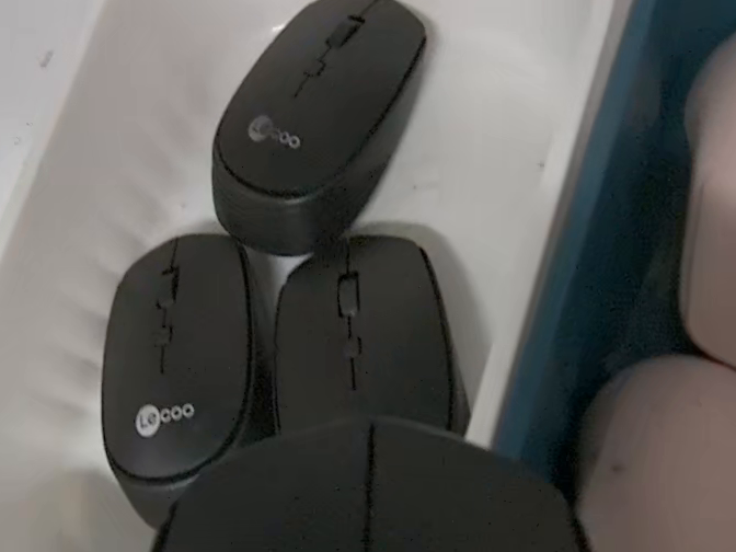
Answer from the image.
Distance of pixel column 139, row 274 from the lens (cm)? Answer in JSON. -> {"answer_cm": 26.3}
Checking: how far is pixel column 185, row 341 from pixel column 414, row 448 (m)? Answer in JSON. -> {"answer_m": 0.165}
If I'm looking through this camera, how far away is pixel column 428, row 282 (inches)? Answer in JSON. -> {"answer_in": 9.1}
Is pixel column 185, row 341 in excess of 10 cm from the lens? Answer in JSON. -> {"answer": true}
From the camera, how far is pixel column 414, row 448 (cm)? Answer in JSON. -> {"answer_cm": 8.7}
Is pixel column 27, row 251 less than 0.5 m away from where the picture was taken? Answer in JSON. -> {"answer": true}
